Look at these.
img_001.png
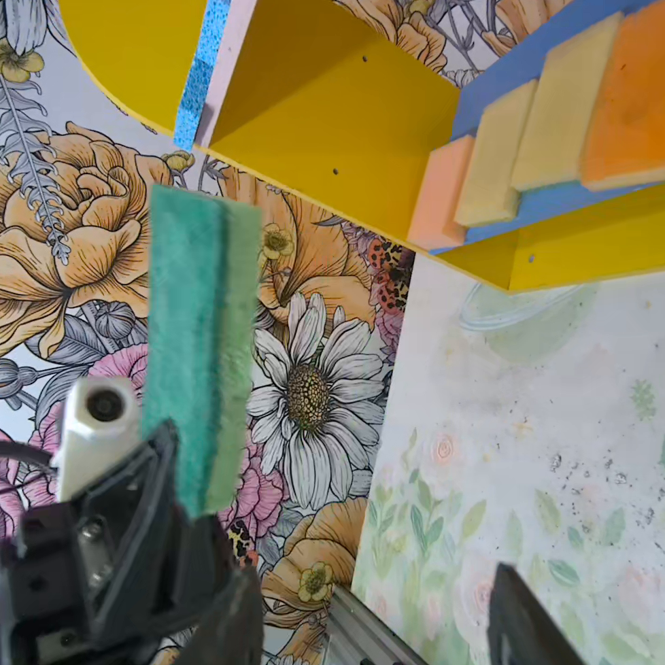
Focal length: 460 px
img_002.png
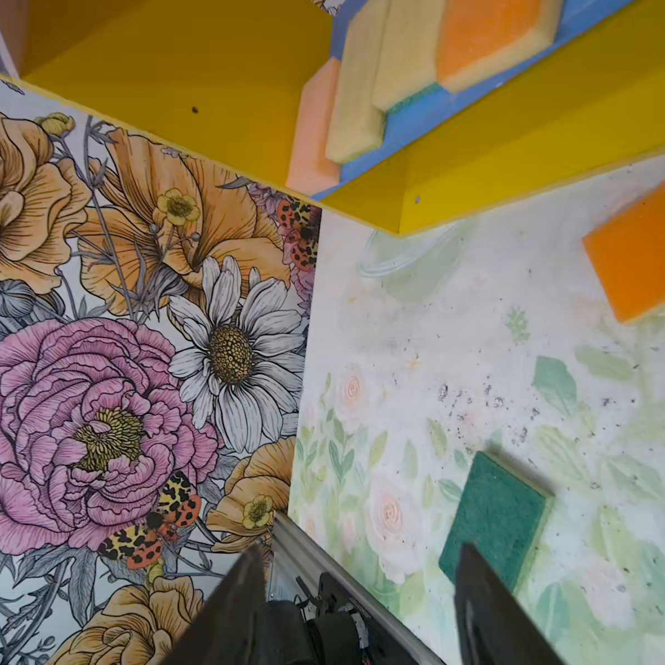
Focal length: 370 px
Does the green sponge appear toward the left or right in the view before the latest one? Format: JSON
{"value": "left"}
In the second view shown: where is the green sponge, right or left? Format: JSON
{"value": "right"}
